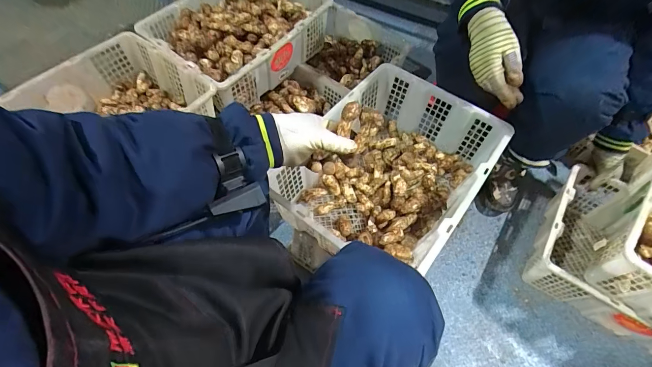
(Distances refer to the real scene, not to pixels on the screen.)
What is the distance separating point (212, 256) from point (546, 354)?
32.37 inches

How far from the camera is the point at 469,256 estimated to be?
0.916 m

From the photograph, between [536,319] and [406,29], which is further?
[406,29]

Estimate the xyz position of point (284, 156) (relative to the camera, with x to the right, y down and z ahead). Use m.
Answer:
(-0.056, -0.037, 0.461)

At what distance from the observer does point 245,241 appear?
454 millimetres

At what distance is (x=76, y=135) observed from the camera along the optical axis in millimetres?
317

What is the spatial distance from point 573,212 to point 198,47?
111.2 cm

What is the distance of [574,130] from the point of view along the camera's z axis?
0.664 metres

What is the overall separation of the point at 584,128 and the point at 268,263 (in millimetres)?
648

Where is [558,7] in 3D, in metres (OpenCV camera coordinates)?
(0.482, -0.364, 0.695)

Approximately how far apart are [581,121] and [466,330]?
53.1 cm

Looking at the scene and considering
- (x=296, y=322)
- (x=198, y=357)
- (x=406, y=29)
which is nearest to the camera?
(x=198, y=357)

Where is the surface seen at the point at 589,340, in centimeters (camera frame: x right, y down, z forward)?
(62.9, 37.4, 80.2)

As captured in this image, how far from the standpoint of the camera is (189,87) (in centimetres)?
81.4

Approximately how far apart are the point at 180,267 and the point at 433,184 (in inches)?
23.34

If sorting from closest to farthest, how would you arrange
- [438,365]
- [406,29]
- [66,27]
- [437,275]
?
[438,365], [437,275], [66,27], [406,29]

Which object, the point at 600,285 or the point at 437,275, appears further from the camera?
the point at 437,275

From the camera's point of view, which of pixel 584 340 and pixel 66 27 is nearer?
pixel 584 340

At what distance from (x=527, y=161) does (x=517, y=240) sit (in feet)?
0.816

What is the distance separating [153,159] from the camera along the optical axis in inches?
13.42

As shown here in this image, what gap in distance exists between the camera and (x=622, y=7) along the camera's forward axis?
647mm

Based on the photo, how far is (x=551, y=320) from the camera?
2.712ft

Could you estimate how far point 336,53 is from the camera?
3.567 feet
